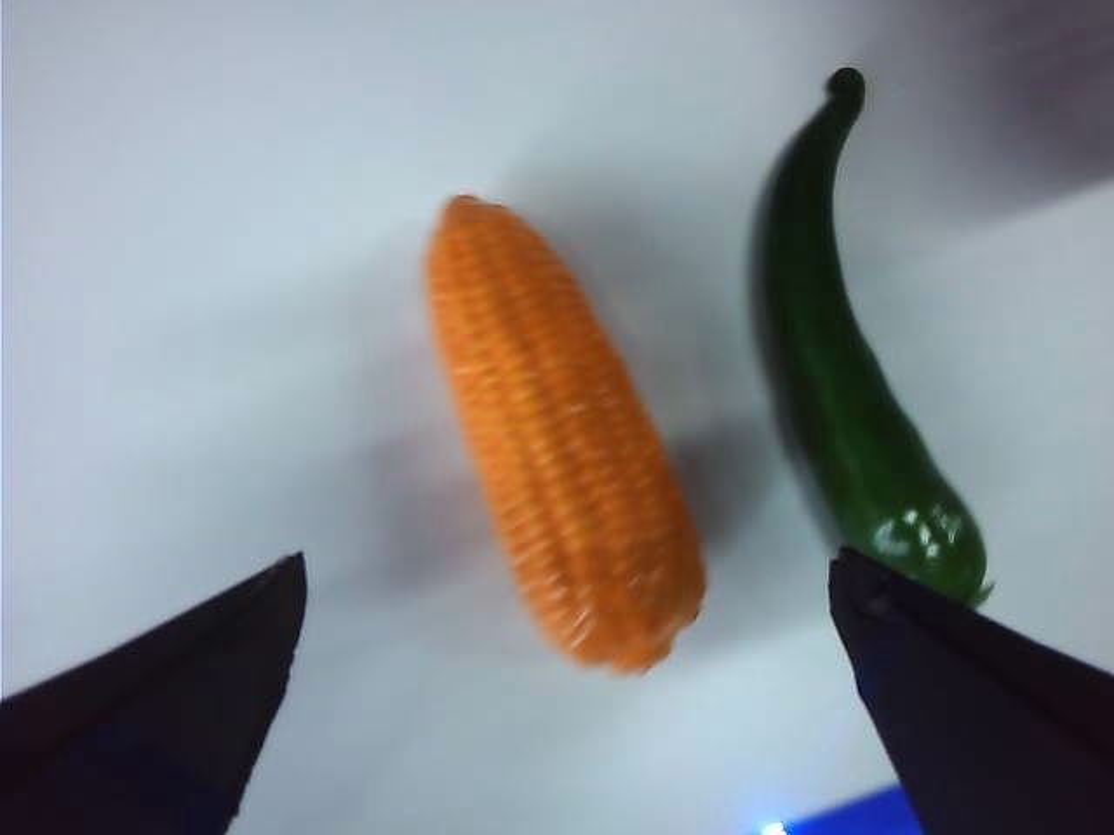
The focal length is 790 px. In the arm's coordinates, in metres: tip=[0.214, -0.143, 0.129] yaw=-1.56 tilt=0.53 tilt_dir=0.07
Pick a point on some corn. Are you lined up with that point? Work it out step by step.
Corn: at (561, 434)
Spot straight below the gripper: (579, 572)
Offset right in the picture ≈ -0.005 m
Offset up in the picture ≈ 0.033 m
Picture right, in the arm's axes = (cos(yaw), sin(yaw)) = (cos(-1.56), sin(-1.56)) = (0.011, -1.000)
Picture up, in the arm's axes = (-sin(yaw), cos(yaw)) = (1.000, 0.011)
Move = offset right × picture right + offset up × picture up = -0.005 × (0.011, -1.000) + 0.033 × (1.000, 0.011) = (0.033, 0.005) m
Target = tip + move = (0.214, -0.143) + (0.033, 0.005) = (0.247, -0.138) m
Length of the move = √(0.033² + 0.005²) = 0.033 m
Lined up (within 0.02 m)? 0.033 ≥ 0.02, so no
